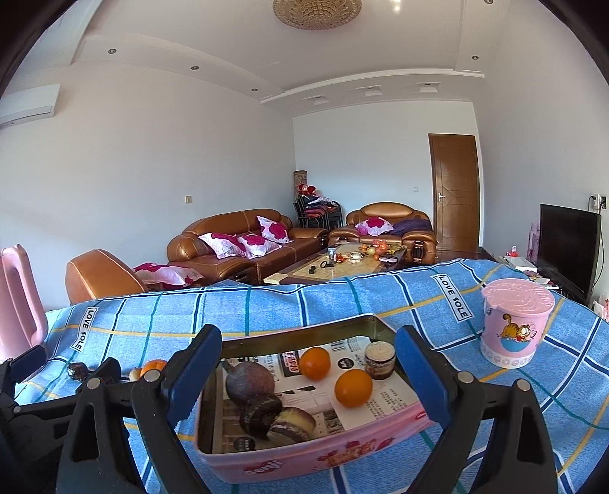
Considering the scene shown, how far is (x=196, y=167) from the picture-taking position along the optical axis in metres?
2.467

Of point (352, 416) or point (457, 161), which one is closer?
point (352, 416)

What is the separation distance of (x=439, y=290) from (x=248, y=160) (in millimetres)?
3538

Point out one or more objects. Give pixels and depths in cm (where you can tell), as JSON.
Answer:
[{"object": "small jar", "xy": [379, 359], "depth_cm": 21.4}, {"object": "pink tin box", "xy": [304, 452], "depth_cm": 11.3}, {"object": "dark purple fruit", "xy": [249, 384], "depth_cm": 18.0}, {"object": "pink lidded cup", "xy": [514, 323]}]

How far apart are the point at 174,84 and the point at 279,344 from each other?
10.503 feet

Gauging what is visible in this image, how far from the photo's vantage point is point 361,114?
3.664 meters

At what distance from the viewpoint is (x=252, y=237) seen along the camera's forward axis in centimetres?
264.1

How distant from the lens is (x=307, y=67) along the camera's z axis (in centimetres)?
241.9

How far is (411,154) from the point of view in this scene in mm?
3505

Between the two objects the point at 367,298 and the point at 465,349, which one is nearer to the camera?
the point at 465,349

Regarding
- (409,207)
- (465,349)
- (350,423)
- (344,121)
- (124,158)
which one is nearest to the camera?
(350,423)

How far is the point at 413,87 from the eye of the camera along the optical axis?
2690 millimetres

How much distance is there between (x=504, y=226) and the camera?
242.8cm

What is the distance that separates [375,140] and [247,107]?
230.7 cm

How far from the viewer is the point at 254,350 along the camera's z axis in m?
0.254

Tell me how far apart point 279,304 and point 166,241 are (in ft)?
8.020

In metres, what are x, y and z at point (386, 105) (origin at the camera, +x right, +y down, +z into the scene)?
(1.455, -2.883, 3.423)

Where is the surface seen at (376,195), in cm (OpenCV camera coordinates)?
(123.5, -119.2, 393.4)
